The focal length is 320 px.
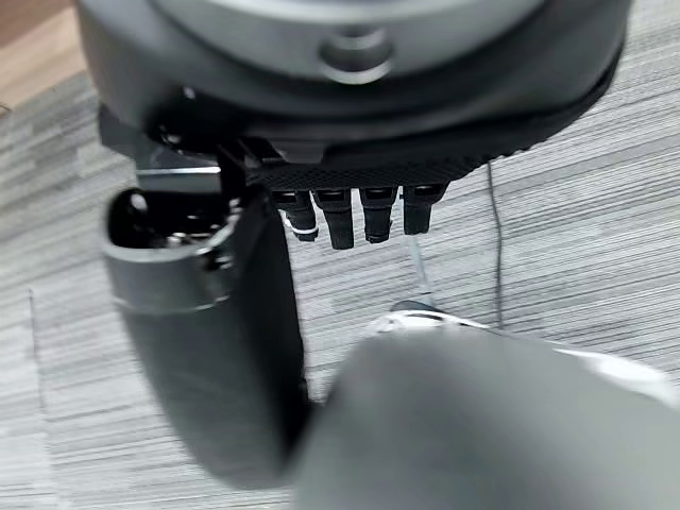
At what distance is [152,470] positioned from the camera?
674 millimetres

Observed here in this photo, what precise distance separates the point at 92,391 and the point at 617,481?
0.924 metres

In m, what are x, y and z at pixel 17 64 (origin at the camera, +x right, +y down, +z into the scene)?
(-0.754, -0.475, 0.738)

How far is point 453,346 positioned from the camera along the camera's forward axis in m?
0.113

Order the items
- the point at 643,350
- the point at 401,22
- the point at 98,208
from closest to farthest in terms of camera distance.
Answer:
the point at 401,22, the point at 643,350, the point at 98,208

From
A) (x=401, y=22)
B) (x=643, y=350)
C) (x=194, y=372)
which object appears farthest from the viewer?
(x=643, y=350)

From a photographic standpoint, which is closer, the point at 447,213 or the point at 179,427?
the point at 179,427

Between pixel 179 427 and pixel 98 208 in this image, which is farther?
pixel 98 208

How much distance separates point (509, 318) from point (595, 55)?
554mm

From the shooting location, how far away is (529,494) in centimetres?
6.8

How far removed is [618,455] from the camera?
0.250 ft

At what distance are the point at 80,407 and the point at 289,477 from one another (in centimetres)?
90.1

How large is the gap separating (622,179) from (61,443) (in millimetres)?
1237

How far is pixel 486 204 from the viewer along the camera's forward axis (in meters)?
0.554

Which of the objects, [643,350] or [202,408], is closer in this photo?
[202,408]

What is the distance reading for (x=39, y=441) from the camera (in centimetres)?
75.1

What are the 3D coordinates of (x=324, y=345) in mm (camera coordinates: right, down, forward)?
(-27, 149, 604)

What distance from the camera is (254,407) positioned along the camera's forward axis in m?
0.072

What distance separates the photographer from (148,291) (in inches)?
2.20

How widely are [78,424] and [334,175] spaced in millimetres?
955

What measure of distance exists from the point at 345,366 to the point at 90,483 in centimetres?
93.2

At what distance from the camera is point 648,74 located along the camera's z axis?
20.17 inches

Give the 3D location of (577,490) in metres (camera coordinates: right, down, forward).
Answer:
(0.050, 0.047, 0.067)
